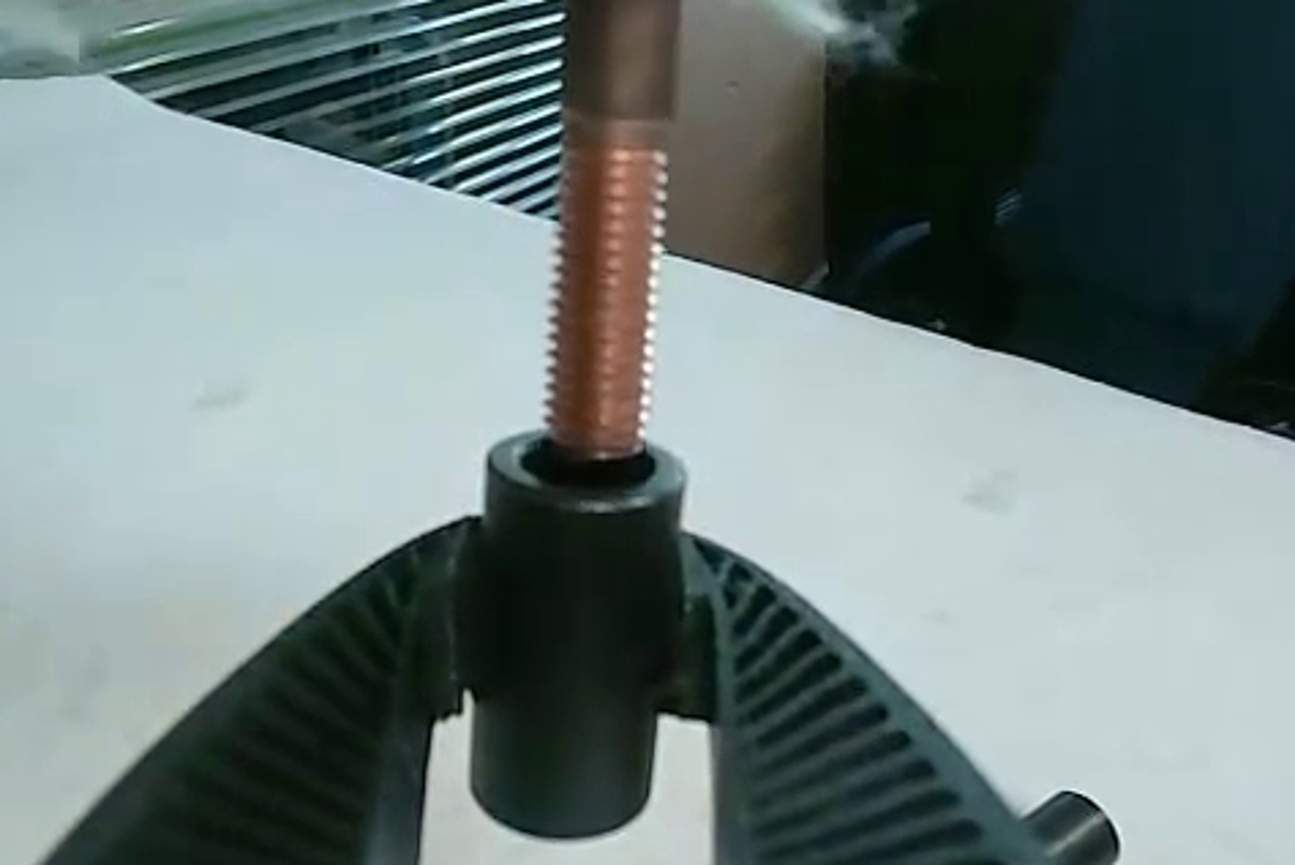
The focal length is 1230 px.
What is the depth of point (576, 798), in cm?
12.6
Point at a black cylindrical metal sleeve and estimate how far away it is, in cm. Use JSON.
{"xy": [573, 579], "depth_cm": 11.9}
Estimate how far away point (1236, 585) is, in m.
0.374
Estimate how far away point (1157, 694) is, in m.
0.328
